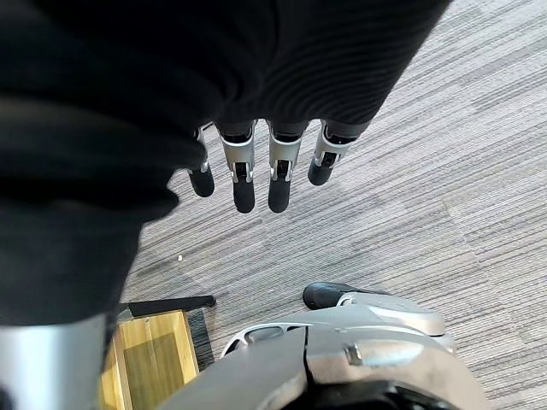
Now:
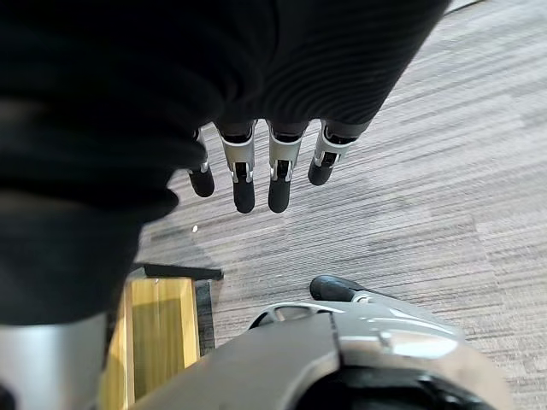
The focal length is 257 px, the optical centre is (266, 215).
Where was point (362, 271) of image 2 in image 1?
[351, 272]
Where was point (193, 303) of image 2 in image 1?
[188, 335]
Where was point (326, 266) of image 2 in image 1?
[316, 274]
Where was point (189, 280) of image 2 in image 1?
[180, 312]
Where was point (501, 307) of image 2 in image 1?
[487, 284]
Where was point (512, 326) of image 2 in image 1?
[501, 301]
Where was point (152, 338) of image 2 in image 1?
[150, 380]
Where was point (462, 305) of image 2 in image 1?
[451, 289]
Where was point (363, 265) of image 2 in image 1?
[350, 266]
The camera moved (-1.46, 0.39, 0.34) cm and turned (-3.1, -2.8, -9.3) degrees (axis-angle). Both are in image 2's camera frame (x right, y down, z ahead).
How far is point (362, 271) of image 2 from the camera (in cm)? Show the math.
In image 1: (351, 272)
Lens distortion: small
Without the rotation = (351, 272) rotated by (3.1, 2.8, 9.3) degrees = (355, 272)
Shift in x = 355 - 362 = -7 px, too small to triangulate
Depth by eye ≈ 52.2 cm
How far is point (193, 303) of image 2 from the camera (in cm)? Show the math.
In image 1: (188, 335)
Lens distortion: small
Without the rotation = (188, 335) rotated by (3.1, 2.8, 9.3) degrees = (187, 304)
Shift in x = 187 - 193 = -6 px, too small to triangulate
Depth by eye ≈ 54.7 cm
